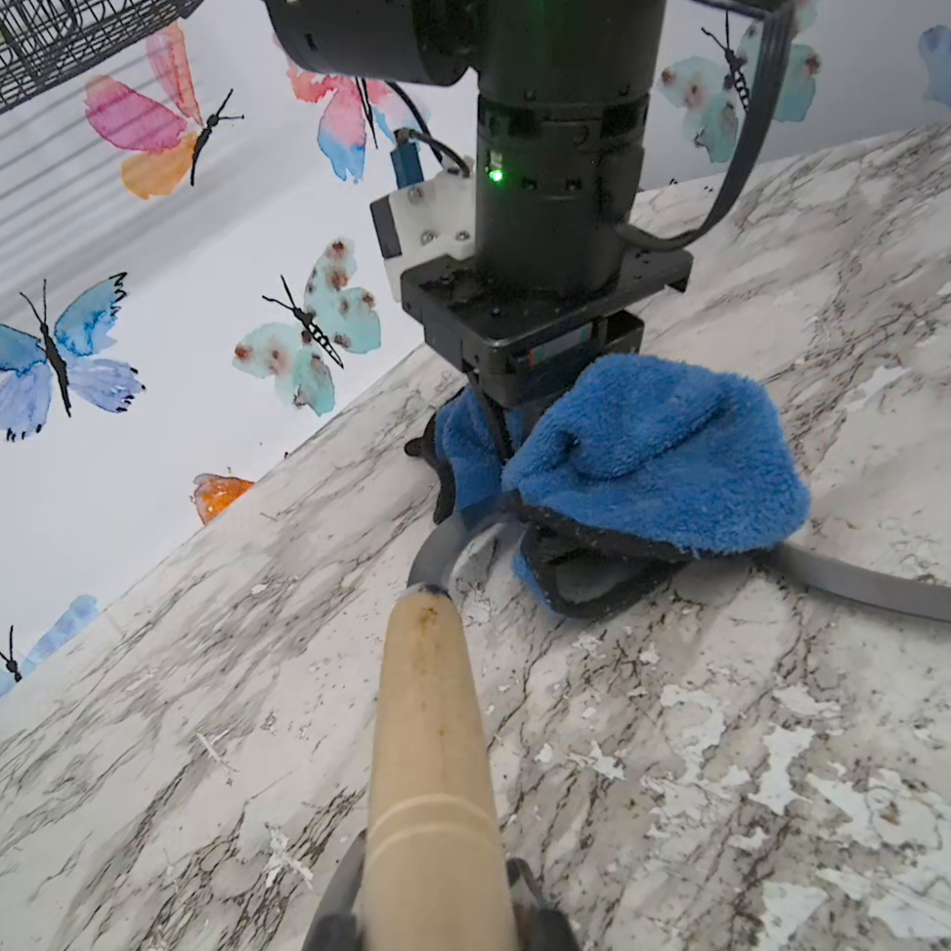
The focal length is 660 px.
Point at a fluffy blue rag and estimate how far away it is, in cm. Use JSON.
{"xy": [652, 457], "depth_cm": 23.3}
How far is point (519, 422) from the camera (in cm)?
26.8
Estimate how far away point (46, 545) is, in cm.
49.9
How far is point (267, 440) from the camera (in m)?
0.578
